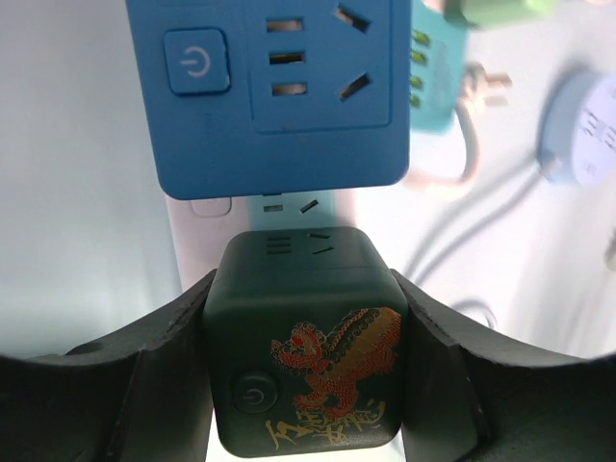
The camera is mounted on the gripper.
Depth to the spot at pixel (149,315), please. Use inches.
Approx. 3.9 inches.
Depth to the spot at pixel (403,157), please. Use inches.
Approx. 4.1 inches.
Depth to the spot at pixel (181,208), please. Use inches.
Approx. 5.6 inches.
Depth to the spot at pixel (583,172), please. Use inches.
Approx. 13.3 inches.
Depth to the spot at pixel (336,171), please. Use inches.
Approx. 4.1 inches.
Depth to the spot at pixel (424,310), please. Use inches.
Approx. 3.9 inches.
What's the distance to the spot at pixel (254,46) from the camera position? Use inches.
Approx. 3.5 inches.
